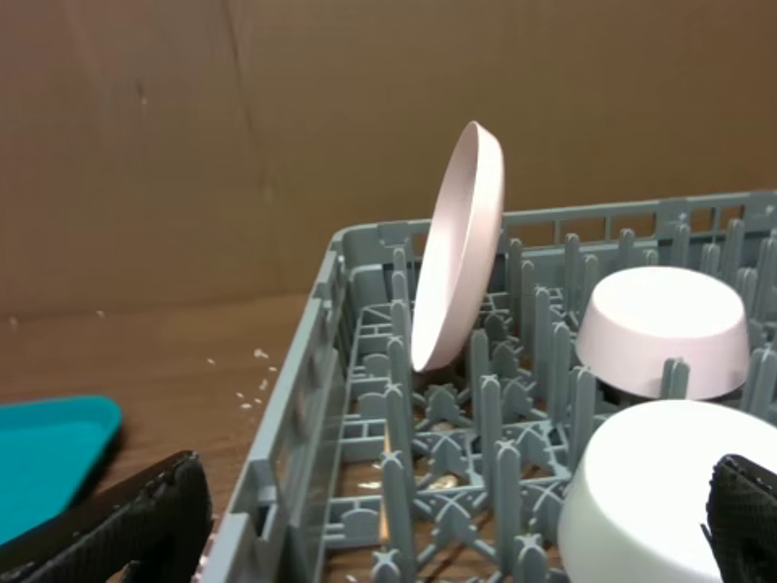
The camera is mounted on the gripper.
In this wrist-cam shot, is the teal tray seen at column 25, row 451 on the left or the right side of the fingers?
Left
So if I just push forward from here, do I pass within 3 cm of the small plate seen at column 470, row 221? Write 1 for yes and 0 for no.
1
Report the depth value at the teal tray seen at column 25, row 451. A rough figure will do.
39 cm
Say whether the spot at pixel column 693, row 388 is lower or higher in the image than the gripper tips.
Higher
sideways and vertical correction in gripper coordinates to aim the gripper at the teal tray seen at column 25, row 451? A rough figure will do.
Left 33 cm, down 20 cm
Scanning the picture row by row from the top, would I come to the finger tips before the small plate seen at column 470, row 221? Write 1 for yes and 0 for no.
0
